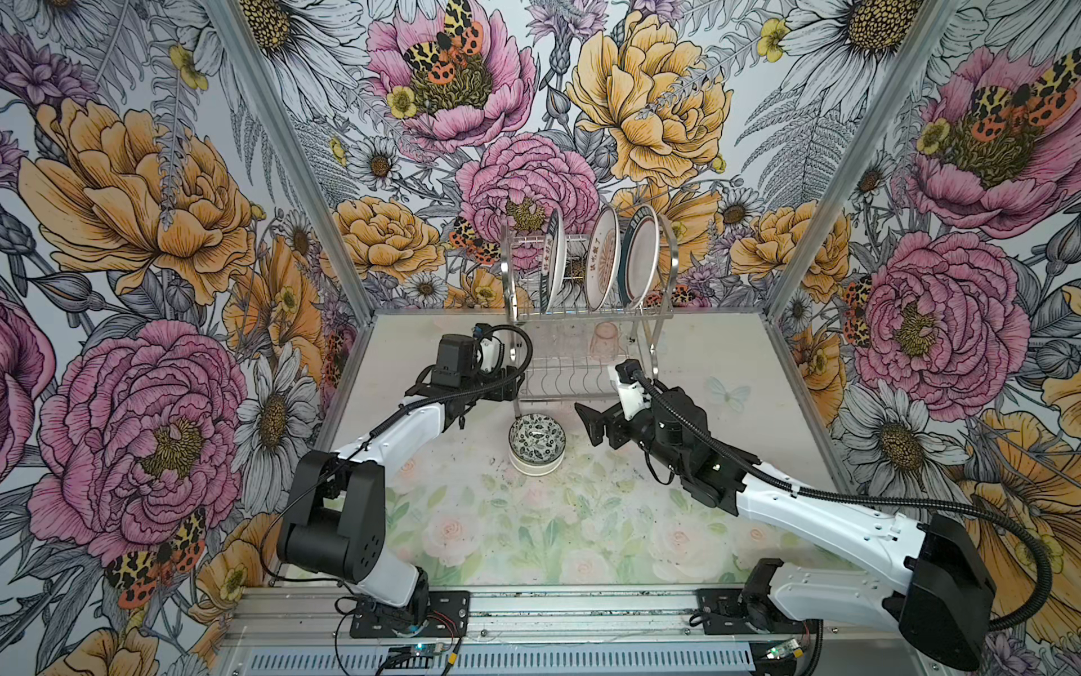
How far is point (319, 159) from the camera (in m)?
0.947
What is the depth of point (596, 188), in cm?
100.3
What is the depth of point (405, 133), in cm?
90.9
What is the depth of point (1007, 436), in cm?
64.1
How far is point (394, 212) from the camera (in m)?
1.045
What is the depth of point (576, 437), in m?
0.983
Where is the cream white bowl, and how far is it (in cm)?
(546, 468), 86.1 cm
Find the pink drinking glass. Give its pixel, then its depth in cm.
(602, 340), 103.1 cm
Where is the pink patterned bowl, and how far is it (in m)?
(535, 437), 0.924 m
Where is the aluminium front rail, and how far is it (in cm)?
(499, 613), 76.6 cm
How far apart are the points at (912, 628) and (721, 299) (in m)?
0.951
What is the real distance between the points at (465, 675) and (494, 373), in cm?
50.4
